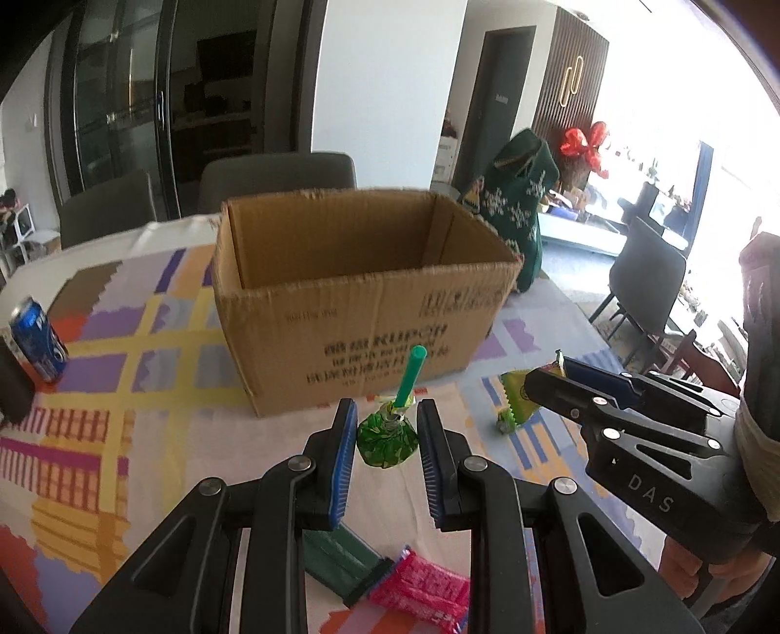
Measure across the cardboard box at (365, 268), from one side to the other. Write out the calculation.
Physical size ≈ 20.0 cm
Edges: (350, 190), (388, 389)
Size in pixels = √((388 - 350)² + (389 - 190)²) = 203 px
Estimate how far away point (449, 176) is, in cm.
324.4
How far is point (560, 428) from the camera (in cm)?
28.6
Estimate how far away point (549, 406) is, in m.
0.132
